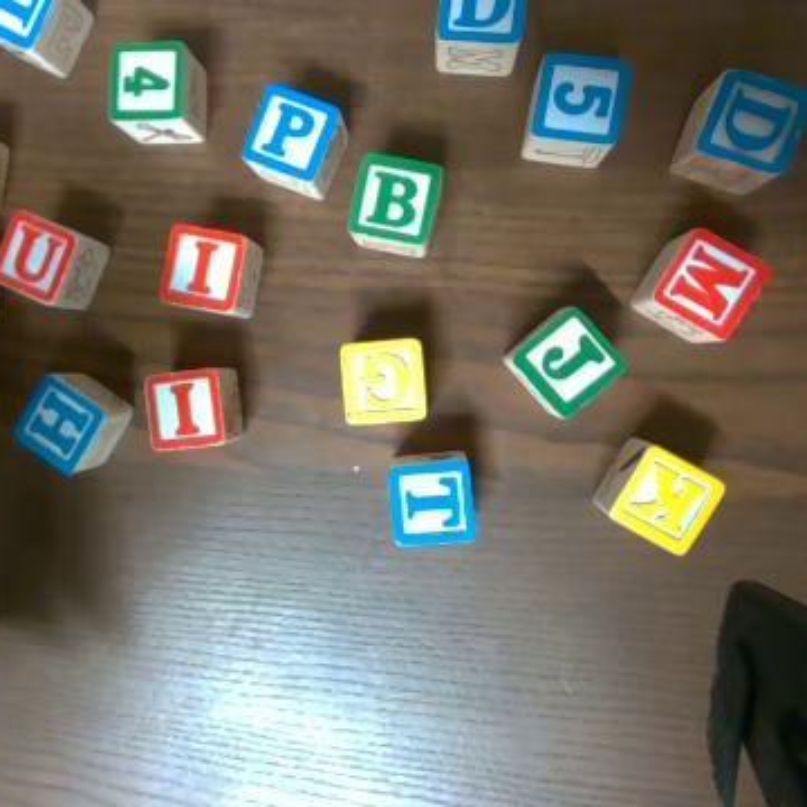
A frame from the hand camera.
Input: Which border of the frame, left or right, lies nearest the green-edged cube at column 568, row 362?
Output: right
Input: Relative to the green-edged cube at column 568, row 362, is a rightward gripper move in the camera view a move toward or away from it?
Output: toward
